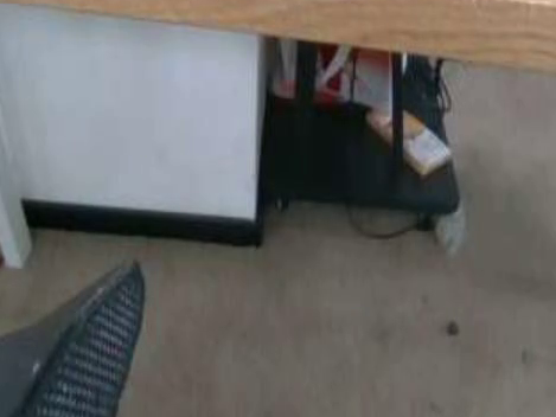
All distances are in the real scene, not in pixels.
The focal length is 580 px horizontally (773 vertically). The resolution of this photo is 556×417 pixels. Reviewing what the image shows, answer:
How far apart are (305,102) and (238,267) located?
32.2 cm

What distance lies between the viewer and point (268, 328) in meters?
1.036

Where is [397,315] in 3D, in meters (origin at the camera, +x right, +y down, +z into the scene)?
(0.225, 0.154, 1.070)

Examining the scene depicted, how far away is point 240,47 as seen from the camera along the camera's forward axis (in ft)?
3.180

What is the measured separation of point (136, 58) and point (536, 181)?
36.73 inches

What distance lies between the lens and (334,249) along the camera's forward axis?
1.160 metres

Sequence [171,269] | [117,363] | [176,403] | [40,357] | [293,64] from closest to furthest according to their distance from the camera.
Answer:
1. [40,357]
2. [117,363]
3. [176,403]
4. [171,269]
5. [293,64]

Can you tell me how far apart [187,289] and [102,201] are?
0.219 meters

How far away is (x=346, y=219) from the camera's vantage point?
121.5 cm

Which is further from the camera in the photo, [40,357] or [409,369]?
[409,369]

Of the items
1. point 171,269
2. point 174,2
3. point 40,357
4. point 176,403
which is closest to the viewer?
point 40,357

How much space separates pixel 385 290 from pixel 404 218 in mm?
178

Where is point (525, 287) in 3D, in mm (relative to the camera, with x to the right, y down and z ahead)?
(507, 123, 1140)

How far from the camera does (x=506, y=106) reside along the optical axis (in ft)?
4.969

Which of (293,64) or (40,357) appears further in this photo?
(293,64)

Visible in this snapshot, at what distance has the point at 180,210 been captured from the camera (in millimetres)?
1141

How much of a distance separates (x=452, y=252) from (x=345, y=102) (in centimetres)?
35.6

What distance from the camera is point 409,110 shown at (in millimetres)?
1296

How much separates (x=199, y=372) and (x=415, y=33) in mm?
828

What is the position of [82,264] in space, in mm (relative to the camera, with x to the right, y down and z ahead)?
(-372, 83, 1137)

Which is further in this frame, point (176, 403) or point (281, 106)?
point (281, 106)

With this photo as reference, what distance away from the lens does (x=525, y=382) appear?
1.006 m

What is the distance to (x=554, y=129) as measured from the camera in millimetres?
1467
